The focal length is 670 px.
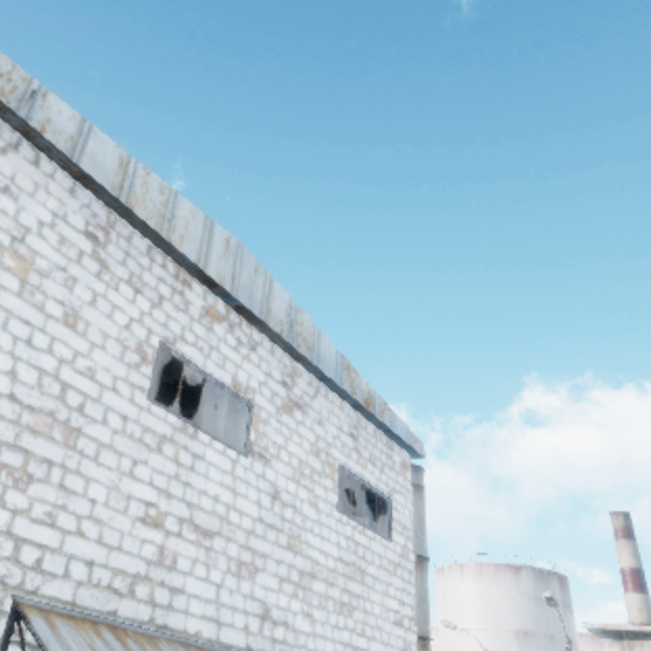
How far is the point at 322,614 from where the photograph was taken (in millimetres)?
14244

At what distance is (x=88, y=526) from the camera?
9.24 metres

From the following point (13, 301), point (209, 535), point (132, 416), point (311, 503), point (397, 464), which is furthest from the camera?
point (397, 464)

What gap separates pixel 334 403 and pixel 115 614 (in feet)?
25.8

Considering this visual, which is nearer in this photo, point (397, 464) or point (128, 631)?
point (128, 631)

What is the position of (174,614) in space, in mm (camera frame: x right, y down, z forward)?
(-2302, 4192, 10479)

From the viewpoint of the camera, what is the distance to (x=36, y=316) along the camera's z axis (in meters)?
8.87

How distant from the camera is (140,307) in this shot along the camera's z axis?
425 inches

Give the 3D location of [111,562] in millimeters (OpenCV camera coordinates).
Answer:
(-2984, 3191, 9516)

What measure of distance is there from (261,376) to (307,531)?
3.23m

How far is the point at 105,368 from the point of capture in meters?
9.91

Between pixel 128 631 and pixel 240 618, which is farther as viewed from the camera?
pixel 240 618

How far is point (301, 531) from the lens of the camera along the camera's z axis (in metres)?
14.1

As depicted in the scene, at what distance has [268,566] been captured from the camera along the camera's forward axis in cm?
1285

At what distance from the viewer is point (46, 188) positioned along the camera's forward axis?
367 inches

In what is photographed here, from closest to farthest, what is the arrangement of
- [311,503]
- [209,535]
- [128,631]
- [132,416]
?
[128,631], [132,416], [209,535], [311,503]

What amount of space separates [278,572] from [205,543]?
226 cm

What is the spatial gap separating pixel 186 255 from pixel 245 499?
4515 millimetres

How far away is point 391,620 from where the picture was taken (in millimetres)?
16922

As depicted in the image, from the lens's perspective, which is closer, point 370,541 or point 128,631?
point 128,631

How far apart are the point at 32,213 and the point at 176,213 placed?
2.99 meters

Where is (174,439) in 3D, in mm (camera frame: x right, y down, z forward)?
(-2505, 1794, 11065)

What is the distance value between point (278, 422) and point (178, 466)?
330cm
